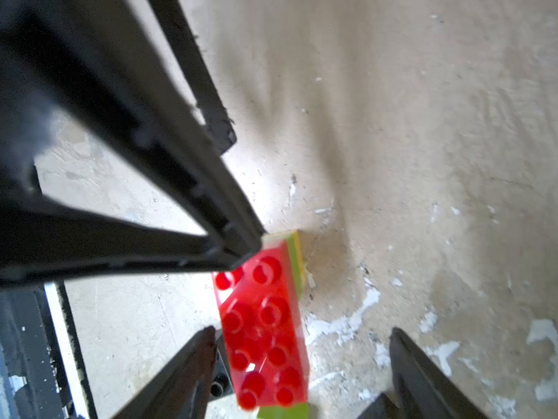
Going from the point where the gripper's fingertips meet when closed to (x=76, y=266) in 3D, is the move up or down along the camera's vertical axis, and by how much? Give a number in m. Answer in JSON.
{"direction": "up", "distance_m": 0.040}

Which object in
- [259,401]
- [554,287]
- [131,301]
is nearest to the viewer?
[259,401]

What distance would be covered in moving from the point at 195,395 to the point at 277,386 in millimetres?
32

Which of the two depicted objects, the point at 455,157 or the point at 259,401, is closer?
the point at 259,401

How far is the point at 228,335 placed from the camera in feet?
0.328

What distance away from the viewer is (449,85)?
13.4 cm

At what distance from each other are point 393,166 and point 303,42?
95 millimetres

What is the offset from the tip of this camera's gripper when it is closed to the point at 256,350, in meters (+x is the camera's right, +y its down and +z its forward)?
(-0.018, 0.004, 0.004)

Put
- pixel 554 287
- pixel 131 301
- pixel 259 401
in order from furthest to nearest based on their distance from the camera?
pixel 131 301 → pixel 554 287 → pixel 259 401

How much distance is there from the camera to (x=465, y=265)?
0.134 m

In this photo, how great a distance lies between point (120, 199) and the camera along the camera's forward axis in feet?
0.599

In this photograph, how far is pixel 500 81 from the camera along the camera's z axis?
0.128 metres

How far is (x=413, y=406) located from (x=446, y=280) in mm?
87

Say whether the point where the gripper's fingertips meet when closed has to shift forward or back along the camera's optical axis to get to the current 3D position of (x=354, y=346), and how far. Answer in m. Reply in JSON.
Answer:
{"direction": "forward", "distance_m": 0.054}

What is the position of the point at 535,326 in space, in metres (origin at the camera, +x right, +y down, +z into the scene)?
(0.152, 0.065, 0.127)

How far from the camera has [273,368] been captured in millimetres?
98

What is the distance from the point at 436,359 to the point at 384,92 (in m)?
0.158

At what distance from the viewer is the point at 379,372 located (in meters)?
0.146

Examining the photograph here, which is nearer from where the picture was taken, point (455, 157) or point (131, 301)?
point (455, 157)

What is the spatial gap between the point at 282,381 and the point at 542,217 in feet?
0.547

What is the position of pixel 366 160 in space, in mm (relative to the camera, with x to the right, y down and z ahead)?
(56, -29, 145)

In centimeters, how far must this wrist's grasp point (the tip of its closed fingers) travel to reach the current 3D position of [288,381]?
1.7

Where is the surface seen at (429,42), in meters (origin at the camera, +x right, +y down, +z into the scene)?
(0.092, -0.095, 0.135)

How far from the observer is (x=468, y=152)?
13.2 cm

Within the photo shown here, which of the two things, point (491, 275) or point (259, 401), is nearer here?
point (259, 401)

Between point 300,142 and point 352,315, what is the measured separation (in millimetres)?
110

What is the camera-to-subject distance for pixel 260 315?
0.096 m
